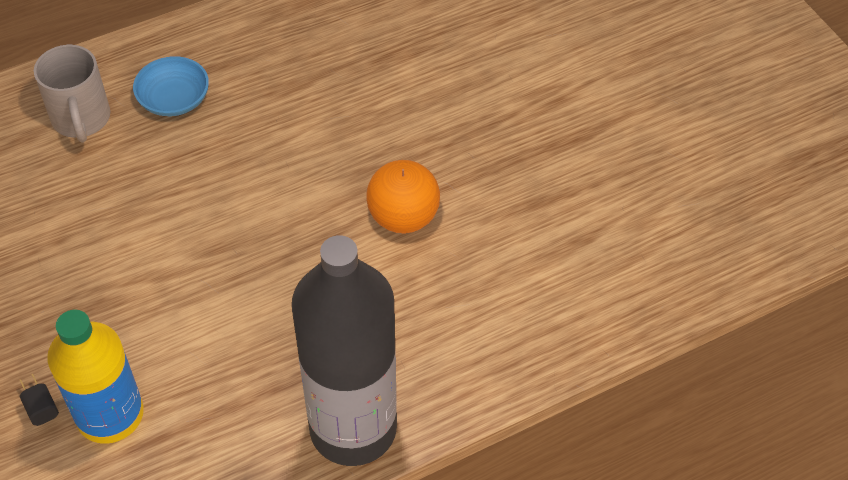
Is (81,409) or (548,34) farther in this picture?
(548,34)

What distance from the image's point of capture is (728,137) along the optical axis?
4.975 ft

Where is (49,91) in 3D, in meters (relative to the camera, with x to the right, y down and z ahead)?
(-0.418, -0.166, 1.446)

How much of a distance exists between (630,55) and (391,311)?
63.2 cm

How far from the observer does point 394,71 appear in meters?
1.57

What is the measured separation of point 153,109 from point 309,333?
52.2 cm

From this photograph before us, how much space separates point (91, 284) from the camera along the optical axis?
1393mm

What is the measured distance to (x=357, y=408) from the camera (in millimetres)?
1176

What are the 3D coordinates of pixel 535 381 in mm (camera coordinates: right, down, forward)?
(114, 145, 1330)

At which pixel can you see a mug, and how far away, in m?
(75, 103), 1.444 m

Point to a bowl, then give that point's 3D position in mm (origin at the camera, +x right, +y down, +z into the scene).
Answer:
(171, 86), at (-302, -183, 1549)

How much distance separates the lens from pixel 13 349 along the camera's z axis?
134.6cm

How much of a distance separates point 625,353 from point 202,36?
2.161 feet

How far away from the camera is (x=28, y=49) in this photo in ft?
8.43

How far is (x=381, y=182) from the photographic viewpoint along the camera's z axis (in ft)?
4.55

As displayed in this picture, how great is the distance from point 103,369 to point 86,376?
0.053 feet

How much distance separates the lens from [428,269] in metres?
1.41

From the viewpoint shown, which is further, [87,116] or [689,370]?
[689,370]

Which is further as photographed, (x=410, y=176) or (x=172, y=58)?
(x=172, y=58)
